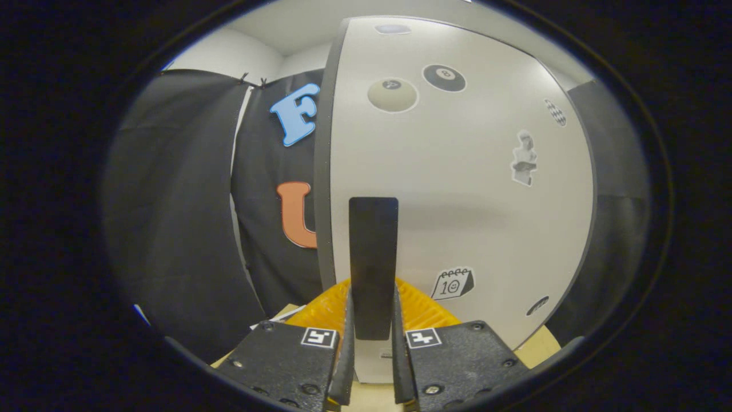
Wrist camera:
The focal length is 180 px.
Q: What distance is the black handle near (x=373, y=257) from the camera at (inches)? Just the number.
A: 4.9
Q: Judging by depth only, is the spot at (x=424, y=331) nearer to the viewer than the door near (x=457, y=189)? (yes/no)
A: yes
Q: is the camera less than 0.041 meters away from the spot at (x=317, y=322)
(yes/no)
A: no
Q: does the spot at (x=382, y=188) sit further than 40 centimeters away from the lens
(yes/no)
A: no
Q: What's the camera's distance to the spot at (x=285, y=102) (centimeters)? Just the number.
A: 74.3
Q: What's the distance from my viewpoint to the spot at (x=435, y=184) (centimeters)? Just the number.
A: 16.2
